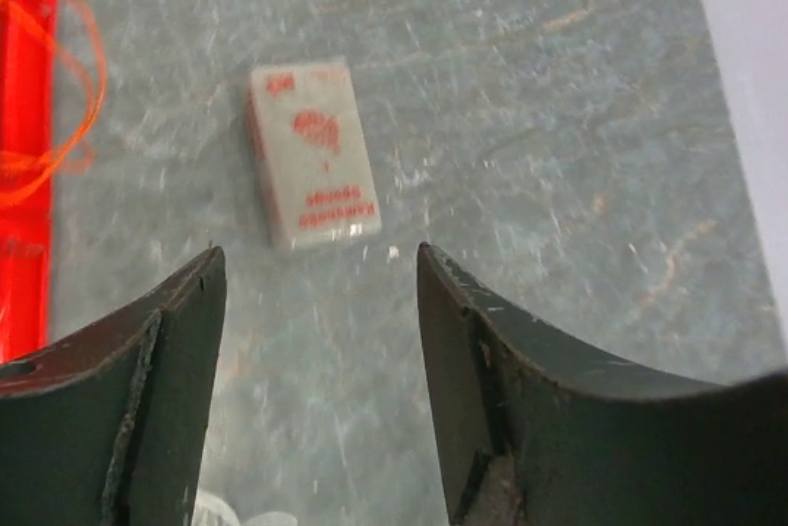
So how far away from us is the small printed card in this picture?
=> 35.2 cm
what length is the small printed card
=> 11.1 cm
